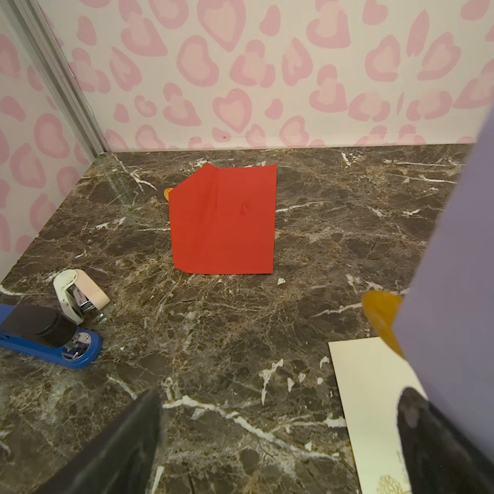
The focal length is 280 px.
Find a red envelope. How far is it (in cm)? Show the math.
Location: (224, 201)
Edges: (170, 218), (274, 220)
Apparent span = √((274 − 170)² + (220 − 218)²) = 104 px
Real span ≈ 14.5 cm
Distance from the camera = focal length × real span / apparent span = 280 × 14.5 / 104 = 39.0 cm
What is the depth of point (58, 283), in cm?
32.0
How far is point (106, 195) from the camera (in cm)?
46.1
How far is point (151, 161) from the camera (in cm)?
51.7
